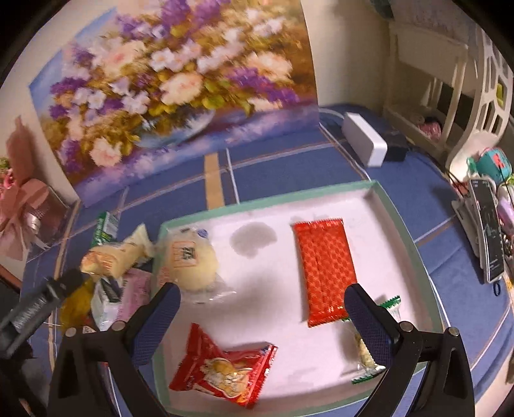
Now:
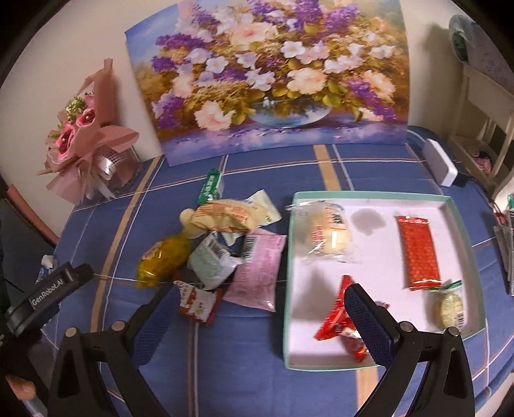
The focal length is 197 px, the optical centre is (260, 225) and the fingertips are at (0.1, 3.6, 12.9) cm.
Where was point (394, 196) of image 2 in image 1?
[289, 198]
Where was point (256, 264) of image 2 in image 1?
[126, 310]
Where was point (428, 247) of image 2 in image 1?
[342, 256]
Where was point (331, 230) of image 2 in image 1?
[177, 270]
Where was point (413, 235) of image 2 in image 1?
[318, 244]
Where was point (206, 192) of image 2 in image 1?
[96, 236]
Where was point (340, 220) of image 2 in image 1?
[191, 254]
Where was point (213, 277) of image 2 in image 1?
[103, 322]
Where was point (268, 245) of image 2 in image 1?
[135, 289]
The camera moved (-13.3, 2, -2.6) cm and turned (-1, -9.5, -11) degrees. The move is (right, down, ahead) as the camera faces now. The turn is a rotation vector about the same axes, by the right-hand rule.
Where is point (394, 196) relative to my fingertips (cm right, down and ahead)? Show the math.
In image 1: (289, 198)
Lens distortion: too large to triangulate
Depth ≈ 25.2 cm
Right of the camera ≈ 20.8 cm
Down from the camera ≈ -4.5 cm
Offset = (right, down, depth) − fingertips = (20.8, -4.5, 25.2) − (0.1, 3.6, 12.9) = (20.7, -8.1, 12.3) cm
Would closing now pinch that exact spot? no
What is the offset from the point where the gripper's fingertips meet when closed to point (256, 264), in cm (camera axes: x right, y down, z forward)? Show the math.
In image 1: (126, 310)
Lens distortion: too large to triangulate
Depth ≈ 22.2 cm
Right of the camera = (x − centre x) × depth ÷ focal length = (256 − 260) × 22.2 ÷ 197 = -0.5 cm
Down from the camera = (y − centre y) × depth ÷ focal length = (264 − 225) × 22.2 ÷ 197 = 4.4 cm
Offset = (right, down, depth) − fingertips = (-0.5, 4.4, 22.2) − (0.1, 3.6, 12.9) = (-0.6, 0.8, 9.3) cm
Would closing now pinch that exact spot? no
